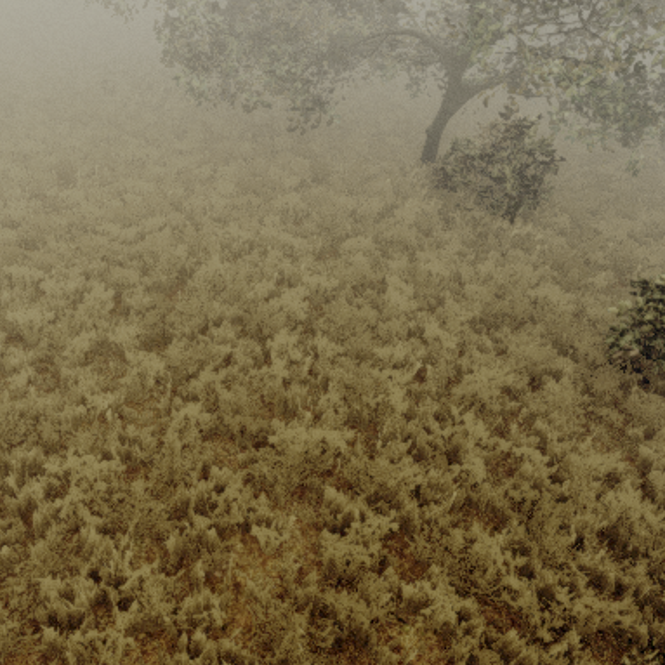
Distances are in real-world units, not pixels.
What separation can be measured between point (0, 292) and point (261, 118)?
13.6 m

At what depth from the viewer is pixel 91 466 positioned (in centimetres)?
547

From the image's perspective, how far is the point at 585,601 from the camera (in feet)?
17.9

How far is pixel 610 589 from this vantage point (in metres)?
6.13

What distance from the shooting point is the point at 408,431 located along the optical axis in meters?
7.11

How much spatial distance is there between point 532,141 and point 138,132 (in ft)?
34.8

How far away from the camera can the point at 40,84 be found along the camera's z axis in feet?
60.7

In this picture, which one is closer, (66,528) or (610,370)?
(66,528)

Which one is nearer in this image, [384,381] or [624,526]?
[624,526]

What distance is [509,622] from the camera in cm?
570

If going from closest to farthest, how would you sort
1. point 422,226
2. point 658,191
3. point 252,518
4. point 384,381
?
point 252,518 → point 384,381 → point 422,226 → point 658,191

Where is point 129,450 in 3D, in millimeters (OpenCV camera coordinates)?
(-2280, 1304, 6060)

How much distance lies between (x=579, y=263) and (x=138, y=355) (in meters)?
8.53

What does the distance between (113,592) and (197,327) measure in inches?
175

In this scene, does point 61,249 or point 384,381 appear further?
point 61,249

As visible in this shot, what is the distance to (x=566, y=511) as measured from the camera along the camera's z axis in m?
6.54

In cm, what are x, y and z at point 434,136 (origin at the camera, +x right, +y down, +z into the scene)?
(275, -548, 1554)

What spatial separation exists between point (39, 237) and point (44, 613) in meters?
7.06

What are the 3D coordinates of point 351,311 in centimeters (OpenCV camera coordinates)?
(24, -34, 844)

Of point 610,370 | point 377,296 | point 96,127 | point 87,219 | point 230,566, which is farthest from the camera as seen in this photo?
point 96,127

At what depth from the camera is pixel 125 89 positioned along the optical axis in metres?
19.2

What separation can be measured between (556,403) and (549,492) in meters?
1.52

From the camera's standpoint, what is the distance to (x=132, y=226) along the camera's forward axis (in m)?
9.98
